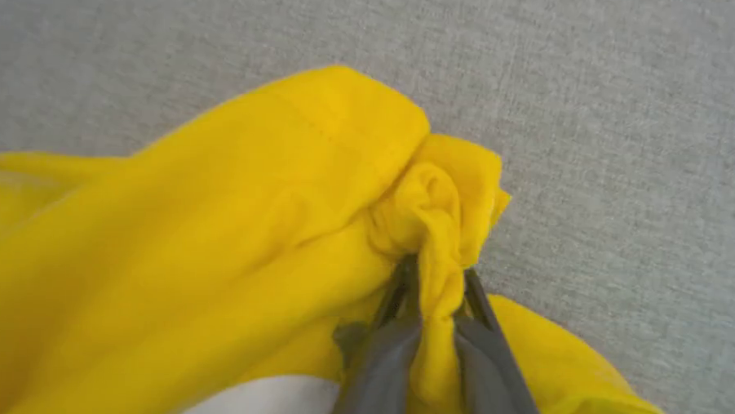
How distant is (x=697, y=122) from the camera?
4.34 inches

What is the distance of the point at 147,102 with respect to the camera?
126 mm

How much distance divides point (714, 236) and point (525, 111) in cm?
6.6

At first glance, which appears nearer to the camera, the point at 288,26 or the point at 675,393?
the point at 675,393

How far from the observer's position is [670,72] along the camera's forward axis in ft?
0.37

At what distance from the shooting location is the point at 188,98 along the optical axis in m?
0.12

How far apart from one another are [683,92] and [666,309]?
0.216ft

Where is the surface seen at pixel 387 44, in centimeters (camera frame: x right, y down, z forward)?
(0.7, -4.8, 12.3)

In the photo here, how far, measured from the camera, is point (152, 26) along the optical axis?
0.13 metres

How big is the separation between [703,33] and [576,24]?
0.04 m

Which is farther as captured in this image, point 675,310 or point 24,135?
point 24,135

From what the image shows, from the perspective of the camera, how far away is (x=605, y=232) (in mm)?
107

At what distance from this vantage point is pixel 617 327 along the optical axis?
0.333ft

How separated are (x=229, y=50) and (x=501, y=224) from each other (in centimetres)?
9.4

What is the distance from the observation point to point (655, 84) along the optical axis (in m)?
0.11

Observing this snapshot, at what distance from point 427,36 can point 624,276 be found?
0.09m

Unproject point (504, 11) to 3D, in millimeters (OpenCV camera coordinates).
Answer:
(42, -60, 122)

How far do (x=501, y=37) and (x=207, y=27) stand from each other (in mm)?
88

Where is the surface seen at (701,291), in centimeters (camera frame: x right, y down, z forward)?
(9.4, 2.4, 10.1)

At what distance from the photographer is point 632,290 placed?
0.338 feet

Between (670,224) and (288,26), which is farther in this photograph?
(288,26)
